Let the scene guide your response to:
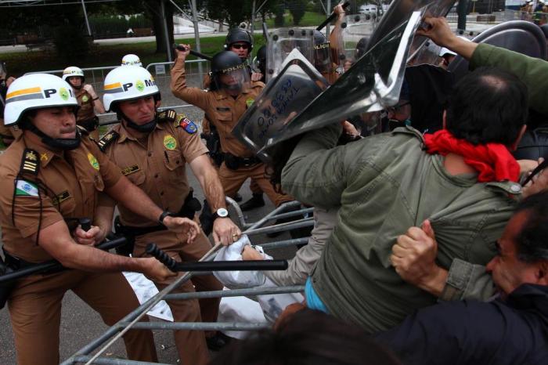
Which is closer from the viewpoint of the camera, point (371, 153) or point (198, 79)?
point (371, 153)

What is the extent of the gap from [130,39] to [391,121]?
35130 mm

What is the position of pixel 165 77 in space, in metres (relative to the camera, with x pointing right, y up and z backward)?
(-2.58, 2.51, -10.37)

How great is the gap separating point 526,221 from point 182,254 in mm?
2494

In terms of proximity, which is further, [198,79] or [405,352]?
[198,79]

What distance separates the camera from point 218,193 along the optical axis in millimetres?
2883

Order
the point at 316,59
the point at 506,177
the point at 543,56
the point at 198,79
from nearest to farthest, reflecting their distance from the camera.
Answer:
1. the point at 506,177
2. the point at 316,59
3. the point at 543,56
4. the point at 198,79

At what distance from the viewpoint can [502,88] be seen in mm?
1254

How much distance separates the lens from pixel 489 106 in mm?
1253

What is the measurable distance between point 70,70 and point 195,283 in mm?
4724

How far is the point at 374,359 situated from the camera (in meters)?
0.64

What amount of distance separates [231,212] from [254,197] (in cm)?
39

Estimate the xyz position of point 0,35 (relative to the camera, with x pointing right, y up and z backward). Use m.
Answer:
(-20.17, 10.82, -32.06)

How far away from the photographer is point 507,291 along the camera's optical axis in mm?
1213

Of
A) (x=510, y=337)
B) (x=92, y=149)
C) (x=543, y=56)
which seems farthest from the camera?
(x=543, y=56)

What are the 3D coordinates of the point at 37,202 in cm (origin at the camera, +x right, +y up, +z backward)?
(-113, -10, -209)

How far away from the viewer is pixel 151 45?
91.0ft

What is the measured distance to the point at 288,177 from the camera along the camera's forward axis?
1.55 meters

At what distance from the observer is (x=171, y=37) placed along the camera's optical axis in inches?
806

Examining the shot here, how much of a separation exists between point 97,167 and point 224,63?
2.24 metres

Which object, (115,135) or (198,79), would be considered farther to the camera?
(198,79)

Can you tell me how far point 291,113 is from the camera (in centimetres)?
169

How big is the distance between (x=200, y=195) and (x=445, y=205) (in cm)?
494
